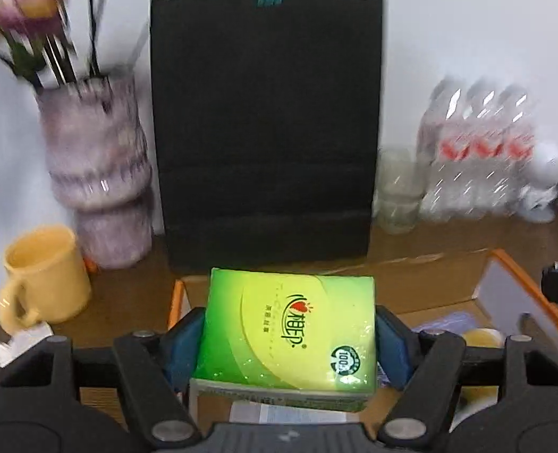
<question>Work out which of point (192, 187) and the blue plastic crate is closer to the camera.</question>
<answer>I can't spot any blue plastic crate.</answer>
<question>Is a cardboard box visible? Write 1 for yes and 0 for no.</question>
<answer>1</answer>
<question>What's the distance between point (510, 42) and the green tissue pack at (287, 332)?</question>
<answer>23.6 in</answer>
